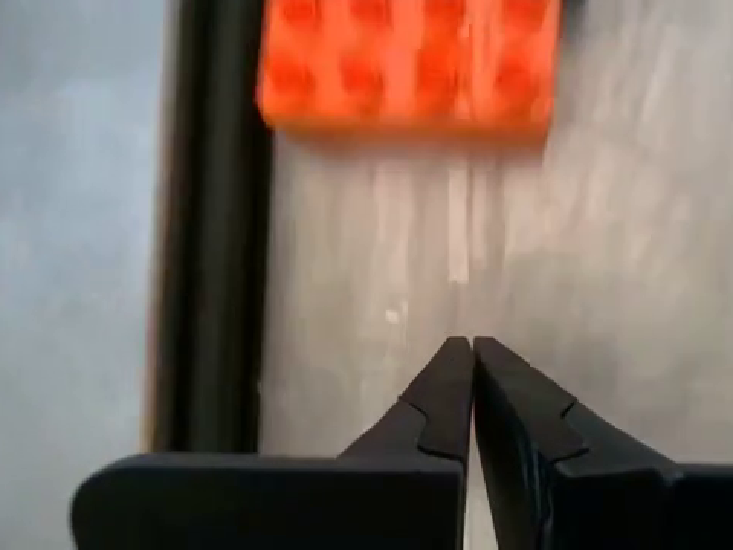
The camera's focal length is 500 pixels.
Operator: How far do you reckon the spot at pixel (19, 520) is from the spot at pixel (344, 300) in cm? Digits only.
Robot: 11.7
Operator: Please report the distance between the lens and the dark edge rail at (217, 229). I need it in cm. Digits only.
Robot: 12.6
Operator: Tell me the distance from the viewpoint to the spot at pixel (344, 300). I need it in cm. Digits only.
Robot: 12.3
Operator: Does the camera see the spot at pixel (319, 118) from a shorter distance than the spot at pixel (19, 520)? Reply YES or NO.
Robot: YES
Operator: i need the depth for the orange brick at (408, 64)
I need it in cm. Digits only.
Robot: 10.0
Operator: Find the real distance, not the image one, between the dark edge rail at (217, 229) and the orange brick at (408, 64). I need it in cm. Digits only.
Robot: 6.1
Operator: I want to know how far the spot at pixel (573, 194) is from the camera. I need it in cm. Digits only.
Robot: 10.8
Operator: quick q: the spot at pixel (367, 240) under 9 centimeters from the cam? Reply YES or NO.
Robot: NO
